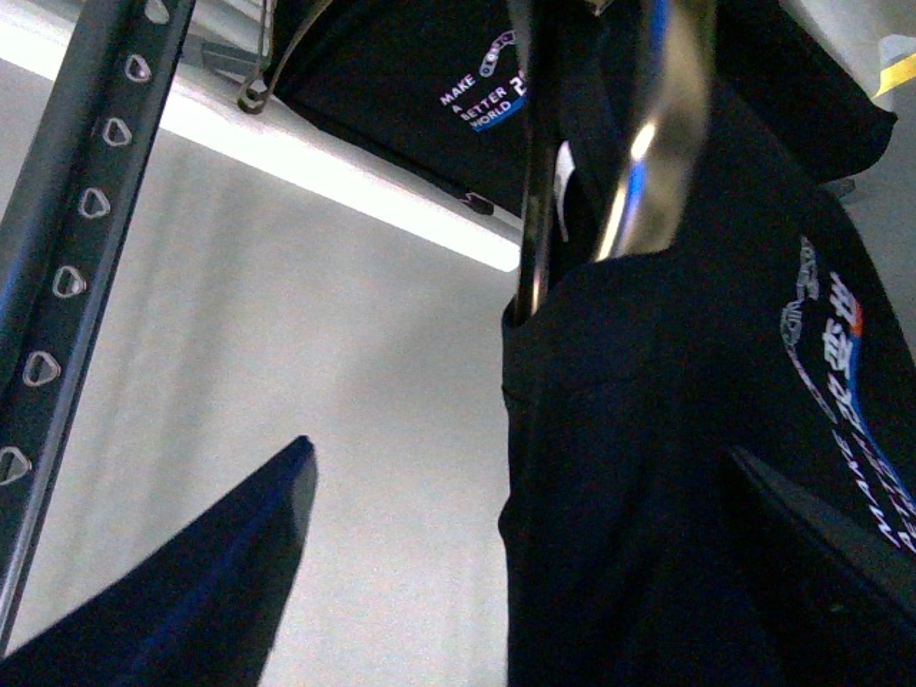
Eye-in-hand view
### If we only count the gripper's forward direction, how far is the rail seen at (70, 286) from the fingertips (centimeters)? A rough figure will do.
22 cm.

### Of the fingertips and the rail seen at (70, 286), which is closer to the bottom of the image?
The fingertips.

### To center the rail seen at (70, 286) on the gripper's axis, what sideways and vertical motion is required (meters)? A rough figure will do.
0.23 m left, 0.06 m down.

